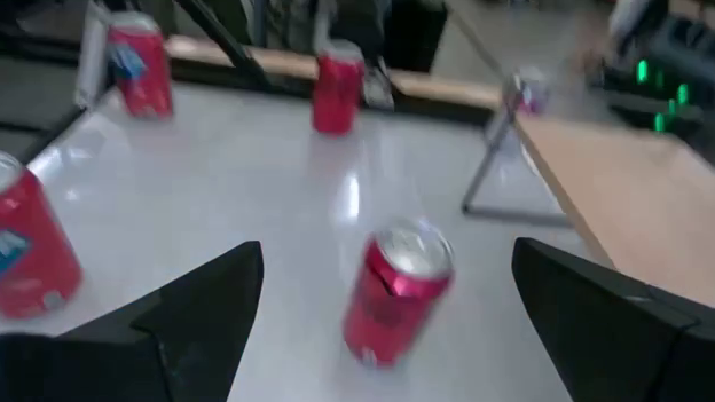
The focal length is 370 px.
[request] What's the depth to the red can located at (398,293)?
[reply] 24.4 centimeters
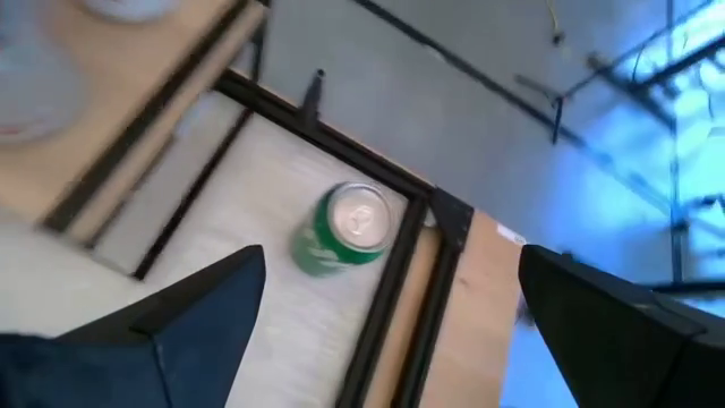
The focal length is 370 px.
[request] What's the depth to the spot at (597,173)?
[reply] 191.1 centimeters
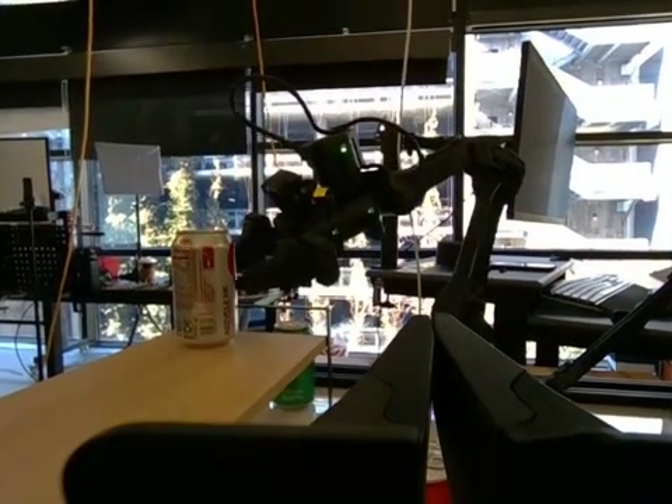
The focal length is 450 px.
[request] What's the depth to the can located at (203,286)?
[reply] 49.5 centimeters
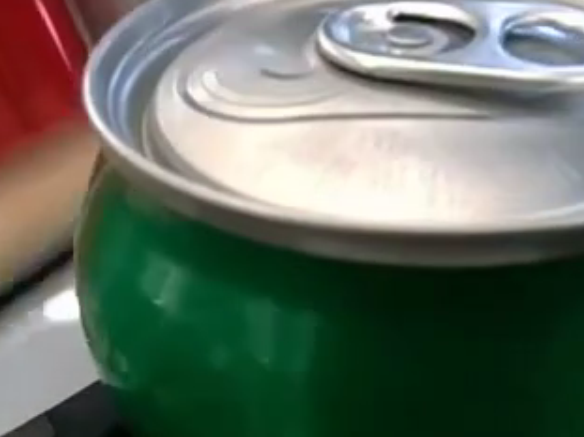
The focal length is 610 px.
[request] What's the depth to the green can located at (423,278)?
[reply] 5.3 centimeters
